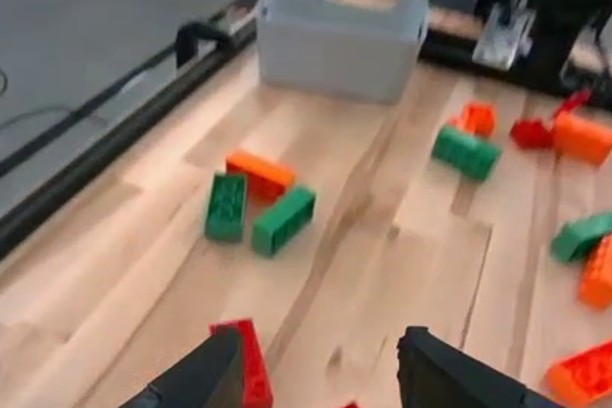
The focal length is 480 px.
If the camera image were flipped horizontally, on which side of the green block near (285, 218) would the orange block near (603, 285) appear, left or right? Left
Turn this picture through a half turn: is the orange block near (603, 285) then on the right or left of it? Left
